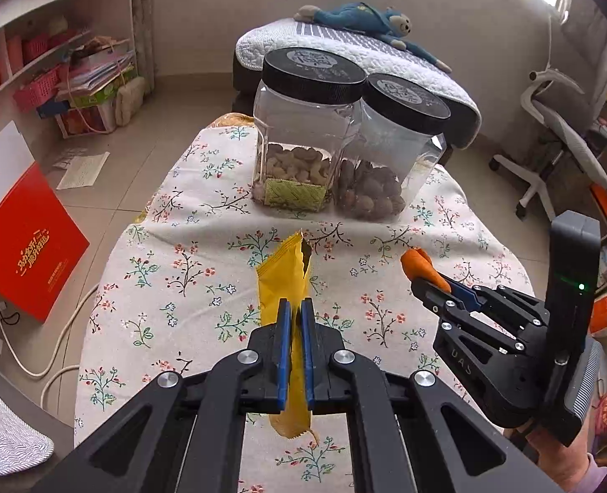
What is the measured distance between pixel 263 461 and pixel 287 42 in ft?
2.035

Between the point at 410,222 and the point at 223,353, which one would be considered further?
the point at 410,222

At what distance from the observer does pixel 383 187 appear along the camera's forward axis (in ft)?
0.886

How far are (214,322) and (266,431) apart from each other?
106 mm

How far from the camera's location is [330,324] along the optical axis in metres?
0.229

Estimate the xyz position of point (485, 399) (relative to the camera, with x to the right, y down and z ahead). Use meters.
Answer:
(0.091, 0.076, 0.087)

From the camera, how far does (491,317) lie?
0.158 m

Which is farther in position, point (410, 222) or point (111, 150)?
point (111, 150)

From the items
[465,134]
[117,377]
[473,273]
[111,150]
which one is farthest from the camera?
[111,150]

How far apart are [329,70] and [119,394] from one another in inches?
13.12

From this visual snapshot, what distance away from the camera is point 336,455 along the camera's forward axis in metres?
0.164

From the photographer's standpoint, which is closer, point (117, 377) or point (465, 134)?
point (117, 377)

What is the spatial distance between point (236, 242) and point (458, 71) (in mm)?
1247

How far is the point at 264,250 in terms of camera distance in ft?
0.852

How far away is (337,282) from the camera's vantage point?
0.256 meters

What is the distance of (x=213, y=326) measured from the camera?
0.691 feet

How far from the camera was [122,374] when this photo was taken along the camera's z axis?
16.5 cm

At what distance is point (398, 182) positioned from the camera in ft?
0.863

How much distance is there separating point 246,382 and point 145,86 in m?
1.233

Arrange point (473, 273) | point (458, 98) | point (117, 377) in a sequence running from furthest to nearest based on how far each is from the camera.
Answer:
point (458, 98), point (473, 273), point (117, 377)

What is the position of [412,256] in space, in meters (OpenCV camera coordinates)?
(0.090, 0.008, 0.198)

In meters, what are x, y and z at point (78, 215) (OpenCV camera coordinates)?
(-0.638, -0.087, 0.518)

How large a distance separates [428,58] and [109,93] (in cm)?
106.1
